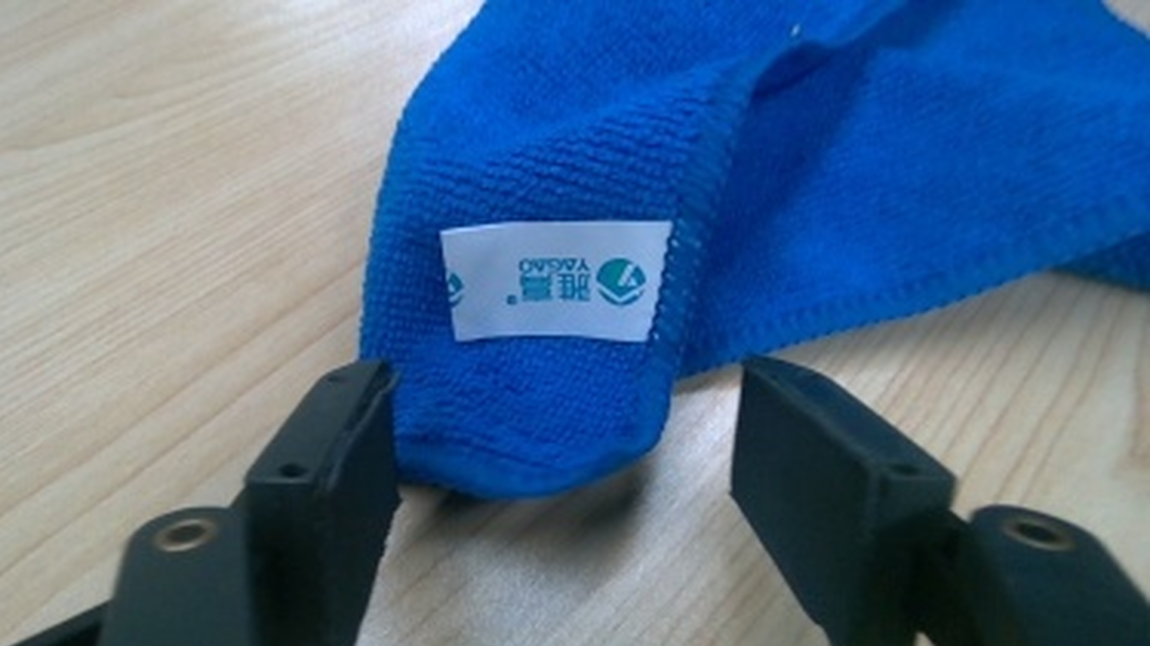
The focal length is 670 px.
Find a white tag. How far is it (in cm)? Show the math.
Location: (545, 278)
Opposite edges: (447, 281), (659, 281)
Size in the image = 659 − 447 = 212 px
Real size ≈ 3.8 cm
Distance from the camera = focal length × real size ÷ size in the image = 670 × 3.8 ÷ 212 = 12.0 cm
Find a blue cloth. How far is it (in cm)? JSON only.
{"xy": [884, 149], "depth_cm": 13.9}
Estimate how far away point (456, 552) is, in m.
0.12
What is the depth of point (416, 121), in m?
0.13
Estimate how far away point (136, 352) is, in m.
0.14
